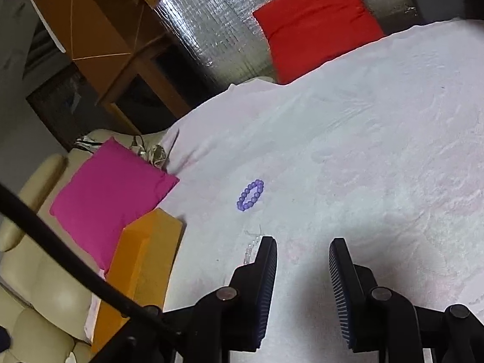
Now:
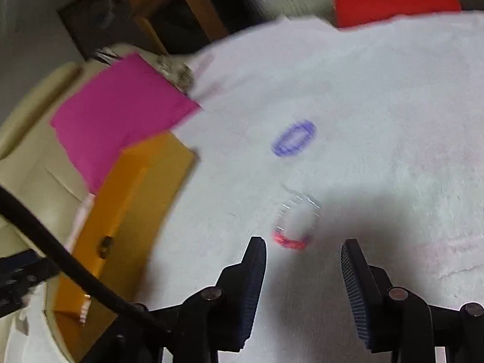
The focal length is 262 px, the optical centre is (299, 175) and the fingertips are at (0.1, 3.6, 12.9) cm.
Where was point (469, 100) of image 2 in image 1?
[374, 127]
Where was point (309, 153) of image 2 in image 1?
[261, 204]
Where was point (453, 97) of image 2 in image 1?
[361, 130]
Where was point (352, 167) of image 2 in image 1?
[289, 208]
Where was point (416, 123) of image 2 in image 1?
[332, 160]
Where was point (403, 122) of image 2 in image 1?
[323, 163]
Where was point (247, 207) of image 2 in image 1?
[225, 252]
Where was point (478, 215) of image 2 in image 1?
[374, 220]
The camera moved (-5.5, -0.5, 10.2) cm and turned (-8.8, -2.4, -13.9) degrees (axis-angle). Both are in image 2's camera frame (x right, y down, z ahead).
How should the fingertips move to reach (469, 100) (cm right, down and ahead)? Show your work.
In image 1: (374, 127)
Lens distortion: too large to triangulate
Depth by eye ≈ 25.0 cm
Right of the camera ≈ 19.8 cm
Down from the camera ≈ -8.7 cm
From the fingertips = (right, down, depth) - fingertips = (19.8, -8.7, 25.0) - (0.1, 3.6, 12.9) = (19.7, -12.3, 12.1) cm
Is that point where the fingertips would close? no
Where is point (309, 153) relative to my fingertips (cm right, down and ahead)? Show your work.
In image 1: (261, 204)
Lens distortion: small
With the camera's turn undone = (261, 204) rotated by (8.8, 2.4, 13.9) degrees = (271, 155)
Parallax in x = 271 - 309 = -38 px
Pixels from centre = 271 - 299 = -28 px
Depth = (focal length × move right - pixels from centre × move ahead) / parallax = (262 × (-5.5) - (-28) × 10.2) / (-38) = (-1441 - (-285.6)) / (-38) = -1155.4 / (-38) = 30.4 cm
Right of the camera = (x - centre x) × depth / focal length = (309 - 299) × 30.4 / 262 = 1.2 cm
Down from the camera = (y - centre y) × depth / focal length = (153 - 175) × 30.4 / 262 = -2.6 cm
From the fingertips = (right, down, depth) - fingertips = (1.2, -2.6, 30.4) - (0.1, 3.6, 12.9) = (1.1, -6.2, 17.5) cm
Is that point where the fingertips would close? no
